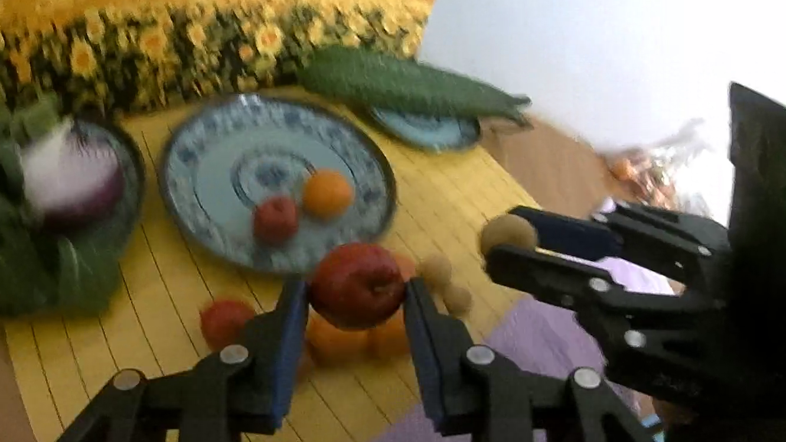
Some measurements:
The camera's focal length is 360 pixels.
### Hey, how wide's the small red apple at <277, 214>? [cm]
3 centimetres

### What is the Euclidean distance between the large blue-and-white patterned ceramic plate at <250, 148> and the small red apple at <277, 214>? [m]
0.09 metres

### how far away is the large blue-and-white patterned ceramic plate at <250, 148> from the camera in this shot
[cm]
28 centimetres

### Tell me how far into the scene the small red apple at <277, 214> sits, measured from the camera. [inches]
8 inches

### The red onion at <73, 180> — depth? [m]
0.16 metres

